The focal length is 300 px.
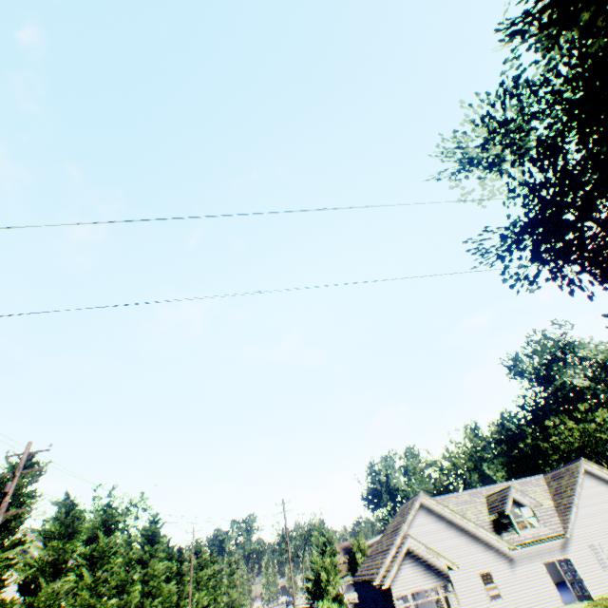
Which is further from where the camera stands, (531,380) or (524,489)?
(531,380)

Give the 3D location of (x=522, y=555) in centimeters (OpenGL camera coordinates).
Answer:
(1593, -1827, -2211)

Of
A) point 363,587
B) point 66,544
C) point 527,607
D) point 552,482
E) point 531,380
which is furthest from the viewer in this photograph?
point 531,380

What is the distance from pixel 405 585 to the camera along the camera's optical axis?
19953mm

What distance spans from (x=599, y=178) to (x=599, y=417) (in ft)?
215

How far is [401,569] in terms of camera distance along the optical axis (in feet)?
67.2

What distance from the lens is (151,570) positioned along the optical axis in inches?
1164

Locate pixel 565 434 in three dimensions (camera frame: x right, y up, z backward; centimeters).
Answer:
(4498, -2245, -5225)

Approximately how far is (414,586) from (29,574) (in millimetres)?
23272

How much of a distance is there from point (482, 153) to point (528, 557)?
28.7m

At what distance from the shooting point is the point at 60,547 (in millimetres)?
18812

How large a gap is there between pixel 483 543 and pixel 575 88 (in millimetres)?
28584

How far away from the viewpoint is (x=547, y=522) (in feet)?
79.2

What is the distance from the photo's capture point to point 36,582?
57.6ft

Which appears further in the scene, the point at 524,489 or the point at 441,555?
the point at 524,489

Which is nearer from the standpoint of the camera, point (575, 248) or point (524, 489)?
point (575, 248)

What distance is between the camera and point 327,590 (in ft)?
136

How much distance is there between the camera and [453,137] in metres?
8.00

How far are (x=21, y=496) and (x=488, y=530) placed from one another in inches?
1184

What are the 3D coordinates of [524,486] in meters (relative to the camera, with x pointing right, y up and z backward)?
(20.97, -17.36, -28.86)

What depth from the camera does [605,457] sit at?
187 ft

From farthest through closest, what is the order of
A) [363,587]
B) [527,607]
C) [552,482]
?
[552,482] → [363,587] → [527,607]

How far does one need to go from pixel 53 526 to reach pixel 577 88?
30.7 meters
